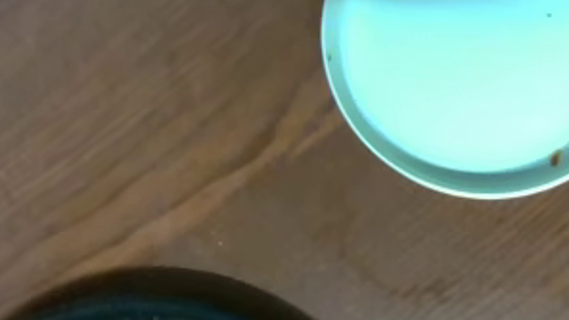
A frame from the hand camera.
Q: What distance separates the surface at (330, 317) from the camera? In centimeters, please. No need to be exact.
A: Approx. 37cm.
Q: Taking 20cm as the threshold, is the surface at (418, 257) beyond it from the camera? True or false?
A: True.
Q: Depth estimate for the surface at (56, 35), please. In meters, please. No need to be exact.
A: Approx. 0.44m.
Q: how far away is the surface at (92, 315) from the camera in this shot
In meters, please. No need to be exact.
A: Approx. 0.40m.
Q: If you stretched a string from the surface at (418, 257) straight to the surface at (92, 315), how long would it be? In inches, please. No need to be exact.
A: Approx. 8in.
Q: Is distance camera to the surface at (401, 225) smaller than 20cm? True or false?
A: False.
